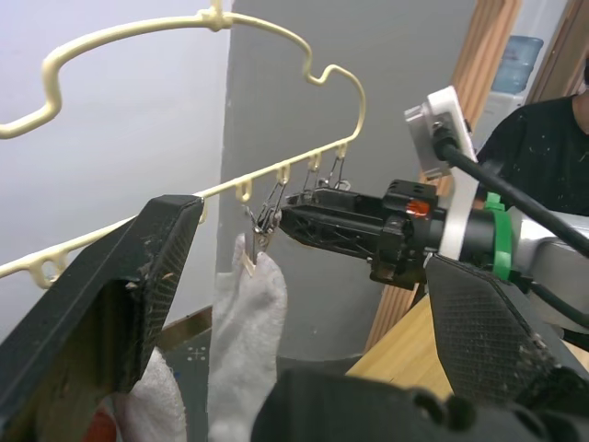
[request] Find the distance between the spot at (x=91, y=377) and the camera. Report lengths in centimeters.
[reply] 6.1 centimeters.
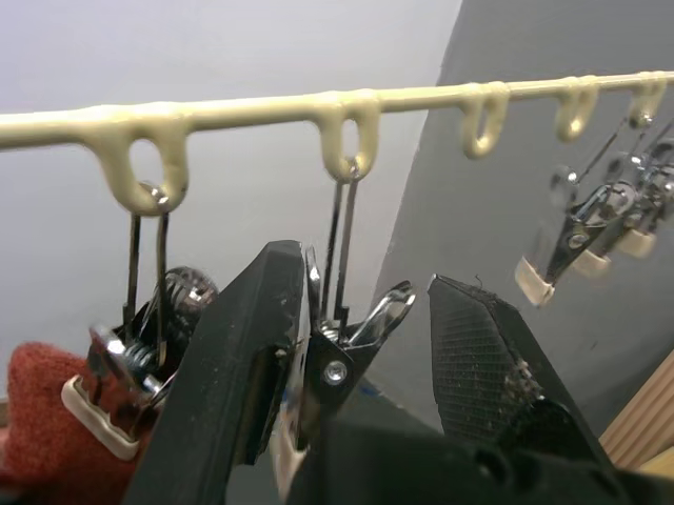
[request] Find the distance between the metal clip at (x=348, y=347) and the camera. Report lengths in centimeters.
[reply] 9.6 centimeters.
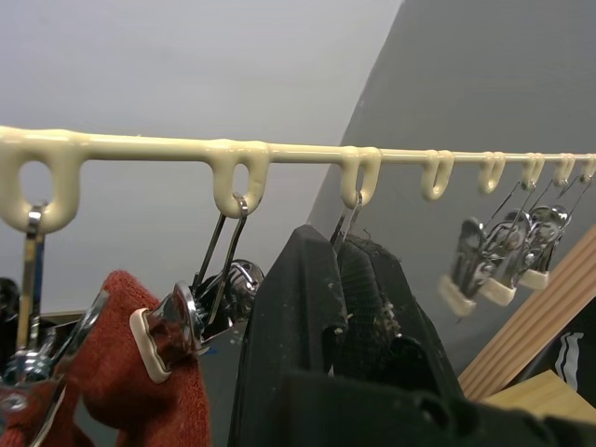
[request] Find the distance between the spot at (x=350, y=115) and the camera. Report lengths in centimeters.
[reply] 101.4 centimeters.
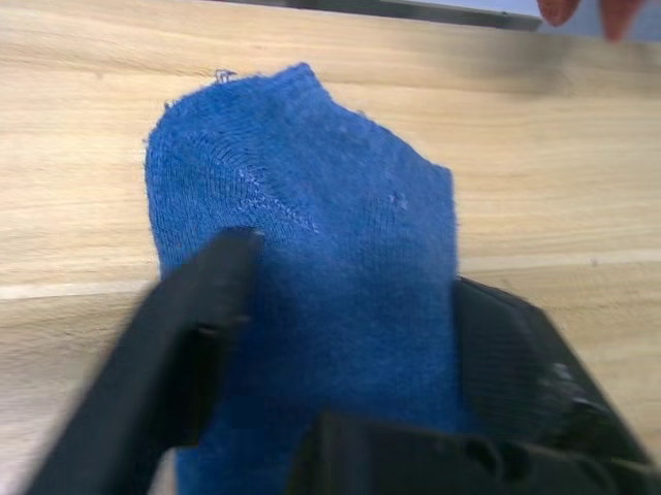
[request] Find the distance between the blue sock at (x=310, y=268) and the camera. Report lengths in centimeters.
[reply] 9.9 centimeters.
